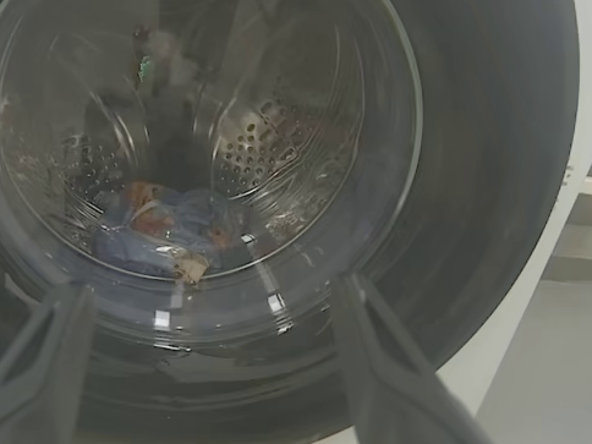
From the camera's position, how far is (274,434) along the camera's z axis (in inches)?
17.79

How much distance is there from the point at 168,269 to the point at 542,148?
29.5cm

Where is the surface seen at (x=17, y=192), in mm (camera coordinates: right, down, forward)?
(-189, -19, 386)

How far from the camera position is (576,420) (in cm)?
100.2

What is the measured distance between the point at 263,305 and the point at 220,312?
3.4cm

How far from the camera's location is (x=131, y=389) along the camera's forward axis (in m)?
0.412

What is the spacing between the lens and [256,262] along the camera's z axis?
50.1 cm

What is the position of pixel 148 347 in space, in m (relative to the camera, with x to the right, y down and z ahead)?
(-0.105, 0.090, 0.419)

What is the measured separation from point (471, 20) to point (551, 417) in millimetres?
814

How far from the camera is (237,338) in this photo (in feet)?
1.452

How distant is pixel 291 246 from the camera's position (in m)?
0.493

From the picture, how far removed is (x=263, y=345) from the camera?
17.41 inches

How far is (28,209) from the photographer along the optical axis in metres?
0.398

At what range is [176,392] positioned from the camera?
16.73 inches

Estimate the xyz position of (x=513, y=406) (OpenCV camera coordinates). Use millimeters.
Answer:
(338, 290, 997)
